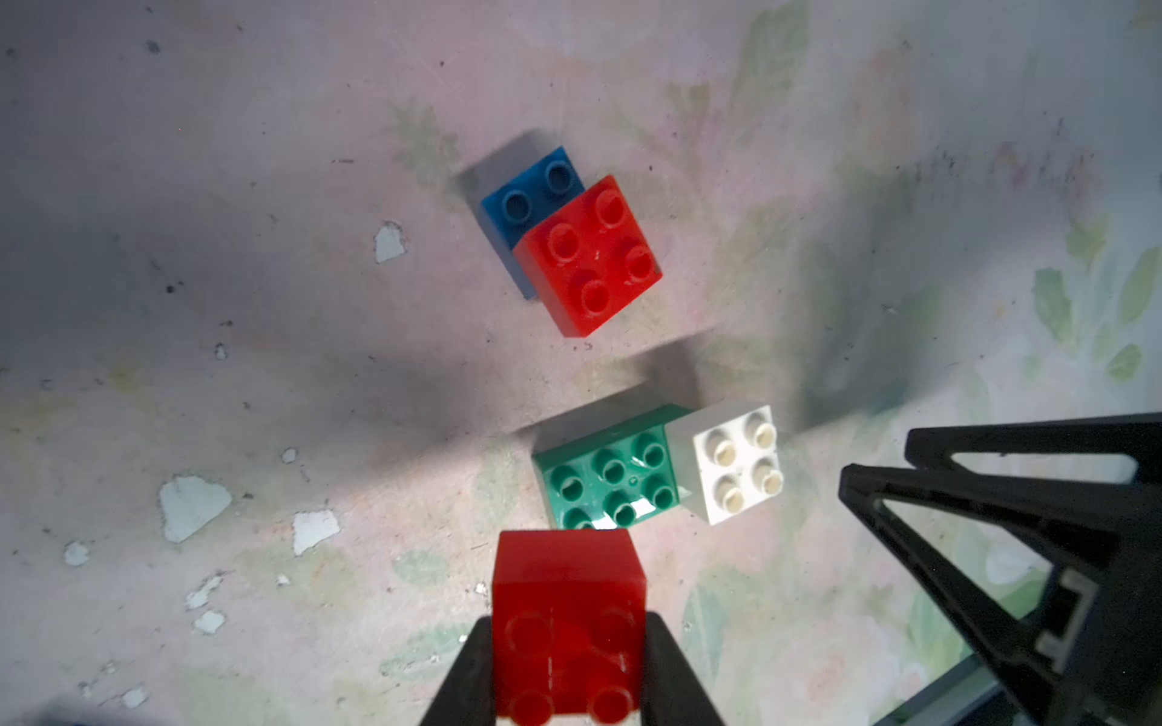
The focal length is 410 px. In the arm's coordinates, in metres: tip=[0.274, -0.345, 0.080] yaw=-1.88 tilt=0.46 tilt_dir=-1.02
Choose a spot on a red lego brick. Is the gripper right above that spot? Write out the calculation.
Red lego brick: at (566, 576)
Spot straight below the gripper: (568, 618)
Error right in the picture ≈ -0.005 m
Error up in the picture ≈ 0.017 m
Picture right, in the arm's axes = (cos(yaw), sin(yaw)) = (cos(-1.88), sin(-1.88)) = (-0.304, -0.953)
Picture up, in the arm's axes = (-sin(yaw), cos(yaw)) = (0.953, -0.304)
Move = error right × picture right + error up × picture up = -0.005 × (-0.304, -0.953) + 0.017 × (0.953, -0.304) = (0.018, 0.000) m
Target = tip + move = (0.274, -0.345) + (0.018, 0.000) = (0.292, -0.345) m
Length of the move = √(0.018² + 0.000²) = 0.018 m
Lined up (within 0.02 m)? 0.018 < 0.02, so yes
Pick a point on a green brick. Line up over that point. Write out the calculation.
Green brick: at (607, 475)
Spot straight below the gripper: (568, 618)
Error right in the picture ≈ 0.029 m
Error up in the picture ≈ 0.015 m
Picture right, in the arm's axes = (cos(yaw), sin(yaw)) = (cos(-1.88), sin(-1.88)) = (-0.304, -0.953)
Picture up, in the arm's axes = (-sin(yaw), cos(yaw)) = (0.953, -0.304)
Move = error right × picture right + error up × picture up = 0.029 × (-0.304, -0.953) + 0.015 × (0.953, -0.304) = (0.005, -0.032) m
Target = tip + move = (0.274, -0.345) + (0.005, -0.032) = (0.279, -0.377) m
Length of the move = √(0.005² + (-0.032)²) = 0.032 m
Lined up before the move (within 0.02 m)? 0.032 ≥ 0.02, so no
